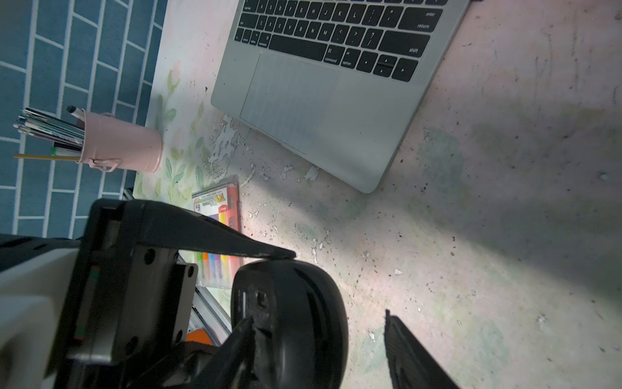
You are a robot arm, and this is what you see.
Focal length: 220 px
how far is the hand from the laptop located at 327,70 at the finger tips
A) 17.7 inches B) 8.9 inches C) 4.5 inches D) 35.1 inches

B

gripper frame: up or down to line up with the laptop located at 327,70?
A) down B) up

B

